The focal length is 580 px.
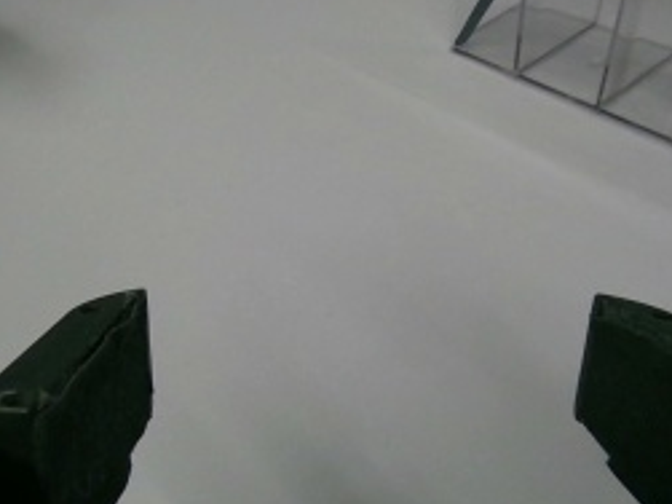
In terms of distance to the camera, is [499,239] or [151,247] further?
[151,247]

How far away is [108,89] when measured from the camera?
31.3 cm

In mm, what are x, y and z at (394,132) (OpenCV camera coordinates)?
(25, -50, 252)

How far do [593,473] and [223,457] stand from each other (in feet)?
0.318

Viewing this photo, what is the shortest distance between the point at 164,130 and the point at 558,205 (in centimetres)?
17.9

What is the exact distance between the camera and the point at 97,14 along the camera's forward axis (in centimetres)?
38.6

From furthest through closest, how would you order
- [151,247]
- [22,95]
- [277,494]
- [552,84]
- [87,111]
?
1. [22,95]
2. [87,111]
3. [552,84]
4. [151,247]
5. [277,494]

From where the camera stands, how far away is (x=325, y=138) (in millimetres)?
256

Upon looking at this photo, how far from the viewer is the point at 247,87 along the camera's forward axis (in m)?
0.294

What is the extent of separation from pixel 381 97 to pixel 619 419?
0.681 ft

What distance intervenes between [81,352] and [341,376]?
109 millimetres

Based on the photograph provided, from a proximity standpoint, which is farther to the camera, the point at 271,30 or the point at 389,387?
the point at 271,30

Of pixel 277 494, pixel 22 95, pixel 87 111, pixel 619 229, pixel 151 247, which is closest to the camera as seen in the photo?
pixel 277 494

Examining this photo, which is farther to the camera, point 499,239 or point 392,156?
point 392,156

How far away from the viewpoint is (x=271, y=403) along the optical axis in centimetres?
17.0

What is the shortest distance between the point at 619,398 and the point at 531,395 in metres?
0.077

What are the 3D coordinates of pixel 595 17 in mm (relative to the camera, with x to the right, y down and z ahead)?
(95, -86, 221)

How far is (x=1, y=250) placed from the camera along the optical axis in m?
0.236

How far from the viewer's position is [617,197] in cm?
21.0

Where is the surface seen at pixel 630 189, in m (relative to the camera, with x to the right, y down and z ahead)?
(0.104, -0.022, 0.212)

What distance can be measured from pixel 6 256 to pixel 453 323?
181mm

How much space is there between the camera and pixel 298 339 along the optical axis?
18.5 cm

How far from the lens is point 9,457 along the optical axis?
0.061 m
